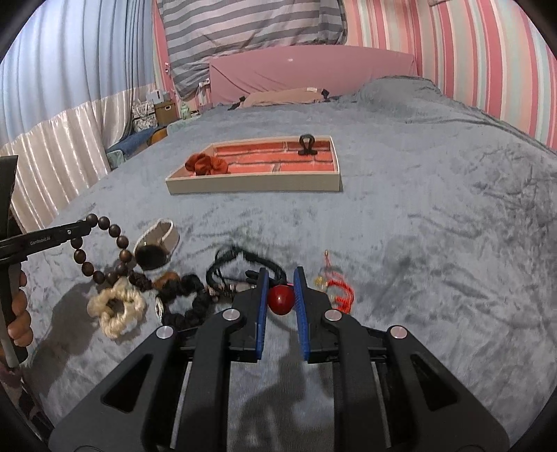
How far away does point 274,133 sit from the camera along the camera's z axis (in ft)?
2.297

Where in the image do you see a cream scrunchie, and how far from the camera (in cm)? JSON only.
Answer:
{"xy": [116, 307], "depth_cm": 17.8}

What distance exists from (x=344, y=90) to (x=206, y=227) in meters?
1.857

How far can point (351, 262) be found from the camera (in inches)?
8.70

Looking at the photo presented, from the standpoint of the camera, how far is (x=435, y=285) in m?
0.177

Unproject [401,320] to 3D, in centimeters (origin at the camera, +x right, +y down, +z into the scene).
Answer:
(11.2, 9.0, 15.8)

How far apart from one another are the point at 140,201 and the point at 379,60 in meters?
2.090

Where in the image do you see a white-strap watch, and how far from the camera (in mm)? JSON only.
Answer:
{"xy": [157, 247], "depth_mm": 234}

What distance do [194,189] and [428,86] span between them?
1.789 metres

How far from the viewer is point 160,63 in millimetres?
1648

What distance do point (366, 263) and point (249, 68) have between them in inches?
80.76

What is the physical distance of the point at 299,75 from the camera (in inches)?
62.65

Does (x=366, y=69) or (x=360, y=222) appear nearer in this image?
(x=360, y=222)

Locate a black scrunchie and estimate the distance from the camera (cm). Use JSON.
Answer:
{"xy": [184, 299], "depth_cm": 19.8}

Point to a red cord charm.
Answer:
(338, 292)

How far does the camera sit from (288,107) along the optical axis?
1229mm

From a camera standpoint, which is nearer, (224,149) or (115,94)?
(224,149)

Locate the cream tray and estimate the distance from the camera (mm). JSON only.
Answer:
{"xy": [254, 184], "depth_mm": 354}

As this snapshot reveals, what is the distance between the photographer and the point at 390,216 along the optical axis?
0.894ft

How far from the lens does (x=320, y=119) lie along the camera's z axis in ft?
2.792

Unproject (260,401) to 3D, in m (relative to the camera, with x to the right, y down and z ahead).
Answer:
(-0.013, 0.132, 0.116)

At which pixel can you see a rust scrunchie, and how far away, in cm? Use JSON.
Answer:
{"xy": [205, 164], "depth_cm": 39.1}

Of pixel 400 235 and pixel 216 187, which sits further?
pixel 216 187
